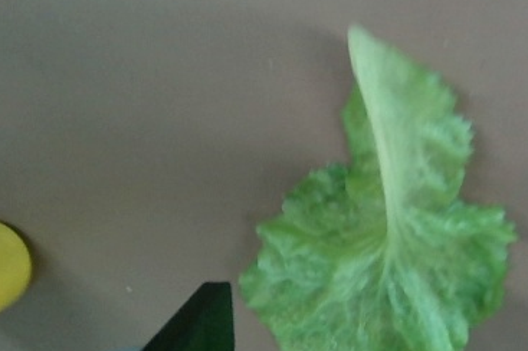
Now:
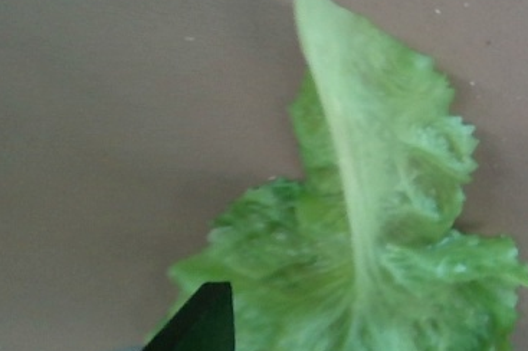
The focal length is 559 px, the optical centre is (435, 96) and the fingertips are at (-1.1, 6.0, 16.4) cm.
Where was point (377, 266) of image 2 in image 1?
[403, 222]
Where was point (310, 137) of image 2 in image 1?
[356, 132]
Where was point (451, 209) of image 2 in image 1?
[455, 182]
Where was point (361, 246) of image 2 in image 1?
[392, 208]
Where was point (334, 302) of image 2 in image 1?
[372, 250]
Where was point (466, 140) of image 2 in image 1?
[466, 132]
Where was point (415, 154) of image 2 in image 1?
[429, 142]
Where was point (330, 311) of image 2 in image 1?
[369, 256]
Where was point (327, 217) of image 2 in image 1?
[368, 188]
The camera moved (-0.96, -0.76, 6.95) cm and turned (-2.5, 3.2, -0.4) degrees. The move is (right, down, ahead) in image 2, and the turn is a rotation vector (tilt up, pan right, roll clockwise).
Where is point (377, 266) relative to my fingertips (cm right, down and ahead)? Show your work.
Match in image 1: (403, 222)
Lens distortion: small
With the camera's turn undone = (403, 222) rotated by (2.5, -3.2, 0.4) degrees = (371, 197)
Disparity in y = 197 − 266 = -69 px
Pixels from centre = 197 − 96 = 101 px
Depth = (focal length × move down − pixels from centre × move ahead) ÷ disparity = (559 × (-0.76) − 101 × 6.95) ÷ (-69) = (-424.84 − 701.95) ÷ (-69) = -1126.79 ÷ (-69) = 16.3 cm
Right of the camera = (x − centre x) × depth ÷ focal length = (377 − 435) × 16.3 ÷ 559 = -1.7 cm
Down from the camera = (y − centre y) × depth ÷ focal length = (266 − 96) × 16.3 ÷ 559 = 5.0 cm
Offset = (right, down, depth) − fingertips = (-1.7, 5.0, 16.3) − (-1.1, 6.0, 16.4) = (-0.6, -1.0, -0.1) cm
Between the fingers? yes
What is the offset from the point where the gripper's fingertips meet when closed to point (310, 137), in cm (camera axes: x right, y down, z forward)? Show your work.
Match in image 1: (356, 132)
Lens distortion: small
With the camera's turn undone = (356, 132) rotated by (2.5, -3.2, 0.4) degrees = (324, 107)
Disparity in y = 107 − 137 = -30 px
Pixels from centre = 107 − 96 = 11 px
Depth = (focal length × move down − pixels from centre × move ahead) ÷ disparity = (559 × (-0.76) − 11 × 6.95) ÷ (-30) = (-424.84 − 76.45) ÷ (-30) = -501.29 ÷ (-30) = 16.7 cm
Right of the camera = (x − centre x) × depth ÷ focal length = (310 − 435) × 16.7 ÷ 559 = -3.7 cm
Down from the camera = (y − centre y) × depth ÷ focal length = (137 − 96) × 16.7 ÷ 559 = 1.2 cm
Offset = (right, down, depth) − fingertips = (-3.7, 1.2, 16.7) − (-1.1, 6.0, 16.4) = (-2.6, -4.8, 0.3) cm
Between the fingers? no
